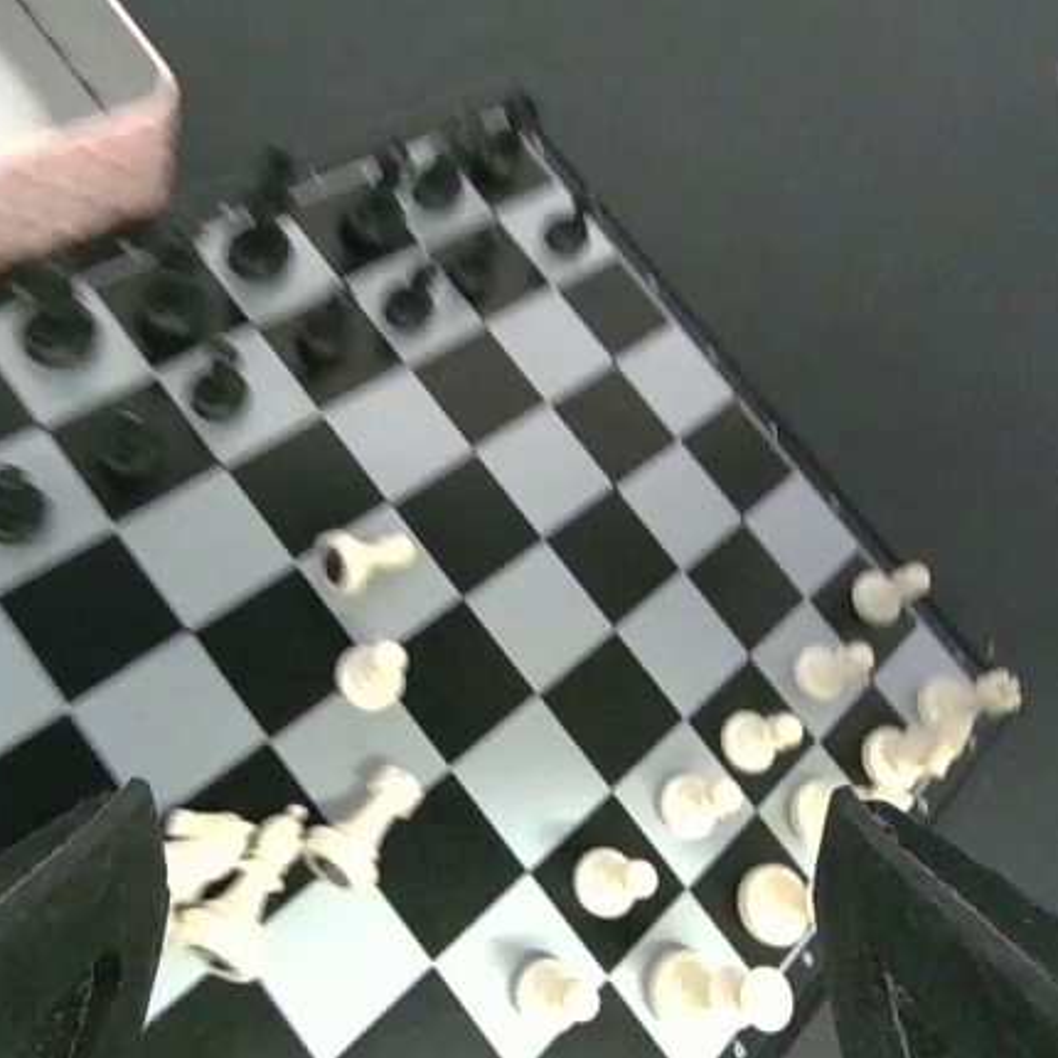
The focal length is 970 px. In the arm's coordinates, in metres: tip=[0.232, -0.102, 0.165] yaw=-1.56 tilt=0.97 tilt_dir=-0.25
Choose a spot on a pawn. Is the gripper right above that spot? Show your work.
Pawn: at (820, 670)
Going straight down, the gripper lands at: (270, 934)
Error right in the image ≈ 0.152 m
Error up in the image ≈ 0.077 m
Image right, in the arm's axes = (cos(yaw), sin(yaw)) = (cos(-1.56), sin(-1.56)) = (0.011, -1.000)
Image up, in the arm's axes = (-sin(yaw), cos(yaw)) = (1.000, 0.011)
Move = error right × image right + error up × image up = 0.152 × (0.011, -1.000) + 0.077 × (1.000, 0.011) = (0.079, -0.151) m
Target = tip + move = (0.232, -0.102) + (0.079, -0.151) = (0.311, -0.253) m
Length of the move = √(0.079² + (-0.151)²) = 0.170 m
Lined up (within 0.02 m)? 0.170 ≥ 0.02, so no
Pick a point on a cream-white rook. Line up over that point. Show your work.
Cream-white rook: at (756, 736)
Going straight down, the gripper lands at: (270, 934)
Error right in the image ≈ 0.127 m
Error up in the image ≈ 0.055 m
Image right, in the arm's axes = (cos(yaw), sin(yaw)) = (cos(-1.56), sin(-1.56)) = (0.011, -1.000)
Image up, in the arm's axes = (-sin(yaw), cos(yaw)) = (1.000, 0.011)
Move = error right × image right + error up × image up = 0.127 × (0.011, -1.000) + 0.055 × (1.000, 0.011) = (0.056, -0.126) m
Target = tip + move = (0.232, -0.102) + (0.056, -0.126) = (0.288, -0.228) m
Length of the move = √(0.056² + (-0.126)²) = 0.138 m
Lined up before the move (within 0.02 m)? 0.138 ≥ 0.02, so no
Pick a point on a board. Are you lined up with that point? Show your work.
Board: at (636, 547)
Going straight down, the gripper lands at: (270, 934)
Error right in the image ≈ 0.094 m
Error up in the image ≈ 0.109 m
Image right, in the arm's axes = (cos(yaw), sin(yaw)) = (cos(-1.56), sin(-1.56)) = (0.011, -1.000)
Image up, in the arm's axes = (-sin(yaw), cos(yaw)) = (1.000, 0.011)
Move = error right × image right + error up × image up = 0.094 × (0.011, -1.000) + 0.109 × (1.000, 0.011) = (0.110, -0.093) m
Target = tip + move = (0.232, -0.102) + (0.110, -0.093) = (0.342, -0.195) m
Length of the move = √(0.110² + (-0.093)²) = 0.144 m
Lined up (within 0.02 m)? 0.144 ≥ 0.02, so no
